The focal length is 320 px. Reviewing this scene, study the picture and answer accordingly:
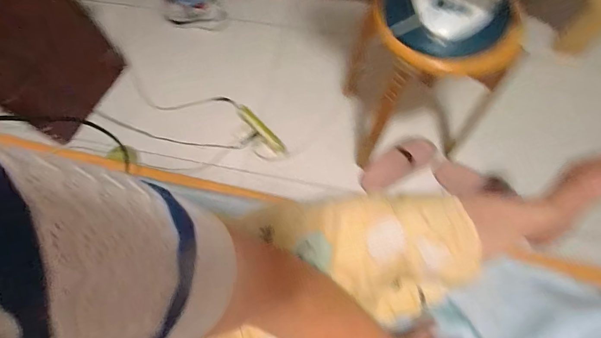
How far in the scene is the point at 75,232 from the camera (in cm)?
14.3

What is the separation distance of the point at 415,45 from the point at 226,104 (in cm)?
66.9

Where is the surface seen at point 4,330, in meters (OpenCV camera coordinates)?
(-0.107, 0.059, 0.117)

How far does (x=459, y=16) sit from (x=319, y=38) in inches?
26.20

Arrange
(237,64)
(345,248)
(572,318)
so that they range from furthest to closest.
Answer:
(237,64), (572,318), (345,248)

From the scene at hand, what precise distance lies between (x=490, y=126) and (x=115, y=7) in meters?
1.67

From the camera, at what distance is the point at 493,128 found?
1.46 m

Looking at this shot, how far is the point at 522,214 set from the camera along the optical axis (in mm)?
547

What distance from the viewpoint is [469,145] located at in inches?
60.74

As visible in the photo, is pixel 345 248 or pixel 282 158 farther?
pixel 282 158

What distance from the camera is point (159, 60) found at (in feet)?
4.08

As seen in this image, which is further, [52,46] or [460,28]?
[52,46]

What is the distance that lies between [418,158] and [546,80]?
749mm

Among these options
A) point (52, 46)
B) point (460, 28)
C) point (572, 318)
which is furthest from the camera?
point (52, 46)

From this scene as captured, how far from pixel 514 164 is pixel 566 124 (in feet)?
0.80

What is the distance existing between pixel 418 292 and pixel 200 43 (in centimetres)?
116.1

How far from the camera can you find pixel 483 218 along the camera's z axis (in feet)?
1.80

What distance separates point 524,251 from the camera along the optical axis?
53.0 centimetres

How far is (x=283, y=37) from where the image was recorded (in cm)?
120.2

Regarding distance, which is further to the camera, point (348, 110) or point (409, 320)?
point (348, 110)

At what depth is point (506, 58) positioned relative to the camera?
597mm

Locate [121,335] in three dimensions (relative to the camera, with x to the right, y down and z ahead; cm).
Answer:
(-9.1, 8.4, 16.4)

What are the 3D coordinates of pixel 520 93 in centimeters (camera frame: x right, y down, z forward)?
(92.9, -31.7, 136.1)
